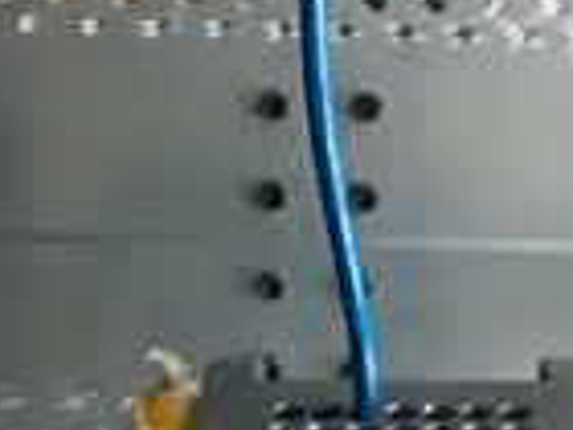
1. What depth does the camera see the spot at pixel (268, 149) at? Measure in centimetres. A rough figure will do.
Estimated at 41 centimetres.
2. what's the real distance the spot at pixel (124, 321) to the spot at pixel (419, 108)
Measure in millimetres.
Looks like 122 millimetres.
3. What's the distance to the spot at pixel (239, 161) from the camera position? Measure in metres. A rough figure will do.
Its depth is about 0.41 metres.
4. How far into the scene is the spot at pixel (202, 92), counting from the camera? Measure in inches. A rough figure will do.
Roughly 16 inches from the viewpoint.
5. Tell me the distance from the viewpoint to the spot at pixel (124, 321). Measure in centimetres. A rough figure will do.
Looks like 42 centimetres.
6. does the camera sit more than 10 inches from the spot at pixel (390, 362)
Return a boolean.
True
